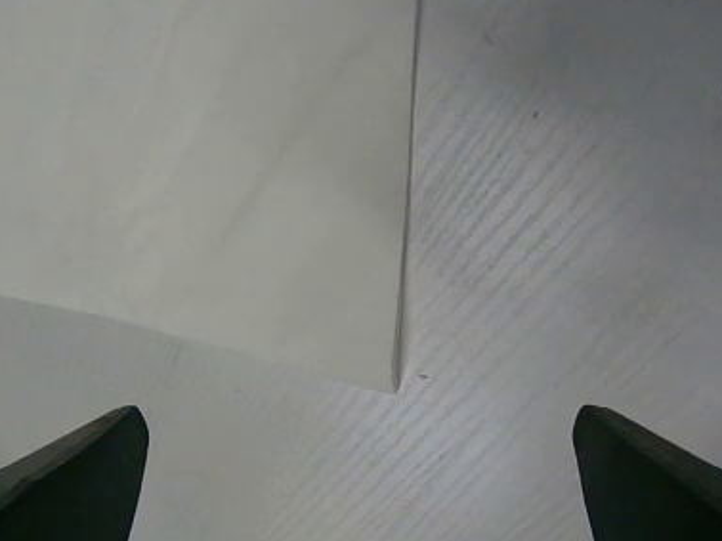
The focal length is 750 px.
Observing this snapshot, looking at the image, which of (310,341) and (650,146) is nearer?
(650,146)

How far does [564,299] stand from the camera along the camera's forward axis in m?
0.229

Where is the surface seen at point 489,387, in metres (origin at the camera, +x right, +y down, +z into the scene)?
(0.044, 0.040, 0.253)

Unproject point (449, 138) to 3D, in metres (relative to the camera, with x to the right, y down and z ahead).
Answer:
(0.026, -0.038, 0.223)

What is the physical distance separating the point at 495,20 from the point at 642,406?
0.125 meters

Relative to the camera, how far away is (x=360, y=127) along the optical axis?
23.2cm

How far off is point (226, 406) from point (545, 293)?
0.489ft

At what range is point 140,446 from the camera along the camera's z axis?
146 millimetres

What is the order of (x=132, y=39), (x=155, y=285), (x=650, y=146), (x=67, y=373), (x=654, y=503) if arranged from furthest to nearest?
1. (x=67, y=373)
2. (x=155, y=285)
3. (x=132, y=39)
4. (x=650, y=146)
5. (x=654, y=503)

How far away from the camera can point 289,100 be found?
0.238 meters

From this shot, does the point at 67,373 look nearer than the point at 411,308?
No

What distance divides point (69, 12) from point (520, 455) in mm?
217

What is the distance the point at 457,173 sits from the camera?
8.91 inches

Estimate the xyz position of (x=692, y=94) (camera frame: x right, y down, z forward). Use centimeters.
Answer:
(8.4, -4.4, 19.1)

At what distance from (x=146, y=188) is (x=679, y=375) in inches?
7.63

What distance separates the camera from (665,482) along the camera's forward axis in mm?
104

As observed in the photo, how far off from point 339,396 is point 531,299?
0.089 meters

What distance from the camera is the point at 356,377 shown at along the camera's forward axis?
276 mm

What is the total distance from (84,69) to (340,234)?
0.107 metres

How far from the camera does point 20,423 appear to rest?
1.261ft

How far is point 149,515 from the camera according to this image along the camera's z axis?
1.225 ft

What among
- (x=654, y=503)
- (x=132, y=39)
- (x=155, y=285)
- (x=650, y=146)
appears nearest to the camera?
(x=654, y=503)

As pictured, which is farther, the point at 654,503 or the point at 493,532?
the point at 493,532
